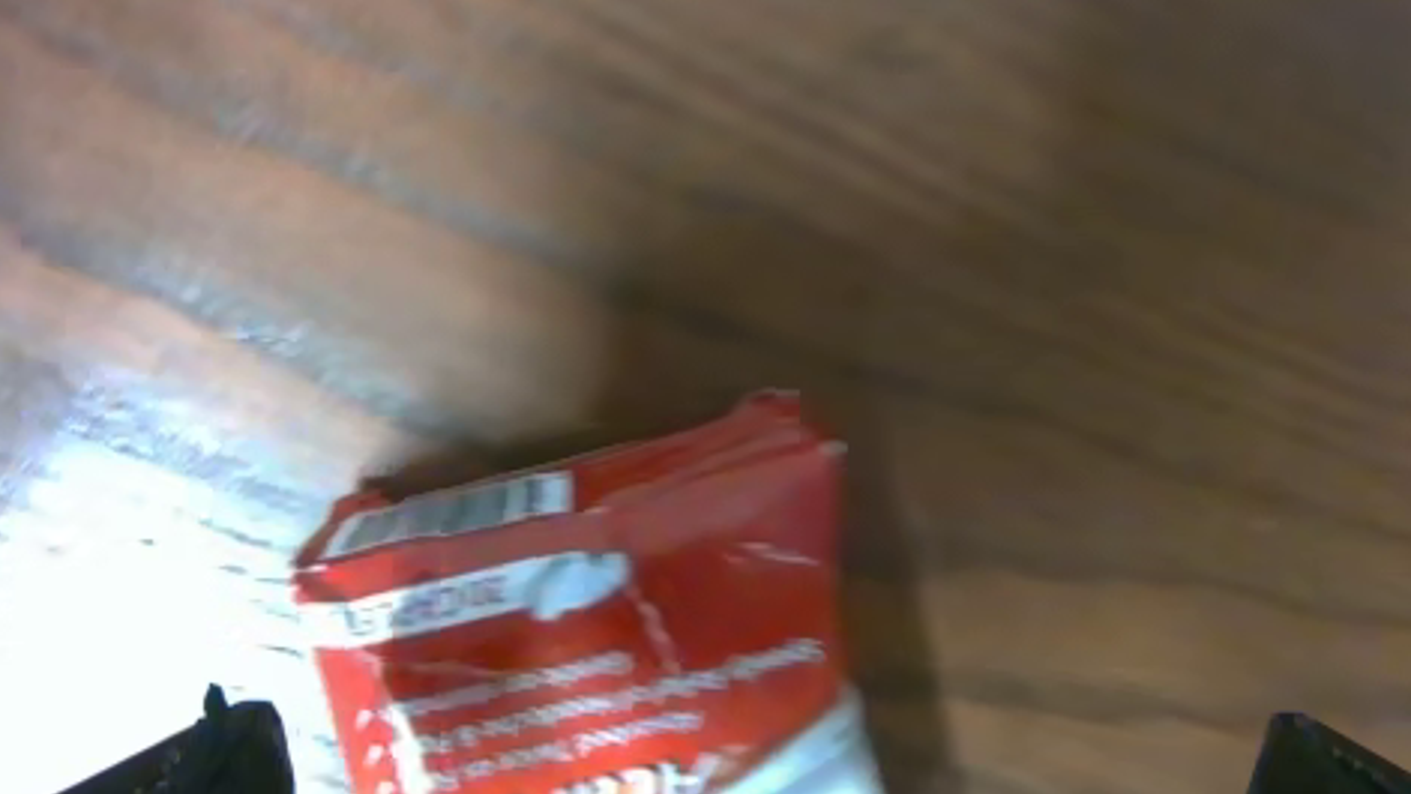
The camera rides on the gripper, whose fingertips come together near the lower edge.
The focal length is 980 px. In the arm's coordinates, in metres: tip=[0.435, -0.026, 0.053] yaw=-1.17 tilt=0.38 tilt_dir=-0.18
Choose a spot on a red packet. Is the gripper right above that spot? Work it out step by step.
Red packet: at (627, 705)
Going straight down, the gripper lands at: (720, 686)
Error right in the image ≈ -0.011 m
Error up in the image ≈ -0.002 m
Image right, in the arm's axes = (cos(yaw), sin(yaw)) = (cos(-1.17), sin(-1.17)) = (0.390, -0.921)
Image up, in the arm's axes = (-sin(yaw), cos(yaw)) = (0.921, 0.390)
Move = error right * image right + error up * image up = -0.011 * (0.390, -0.921) + (-0.002) * (0.921, 0.390) = (-0.006, 0.009) m
New position = tip + move = (0.435, -0.026) + (-0.006, 0.009) = (0.429, -0.017) m
Length of the move = sqrt((-0.006)^2 + 0.009^2) = 0.011 m
Lined up (within 0.02 m)? 0.011 < 0.02, so yes
